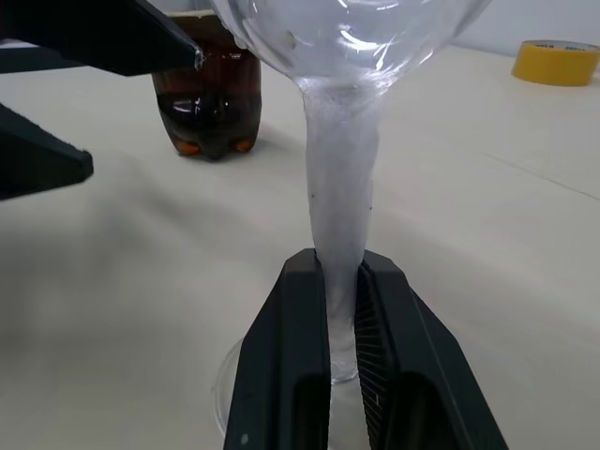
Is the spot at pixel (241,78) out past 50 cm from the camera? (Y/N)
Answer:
N.
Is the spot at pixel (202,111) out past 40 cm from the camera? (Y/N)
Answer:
N.
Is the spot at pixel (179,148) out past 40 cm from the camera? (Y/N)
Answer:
N.
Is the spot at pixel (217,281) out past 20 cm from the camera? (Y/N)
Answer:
N.
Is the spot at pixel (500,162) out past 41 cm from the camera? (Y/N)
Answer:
N.
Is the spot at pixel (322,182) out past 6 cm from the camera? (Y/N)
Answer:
Y.
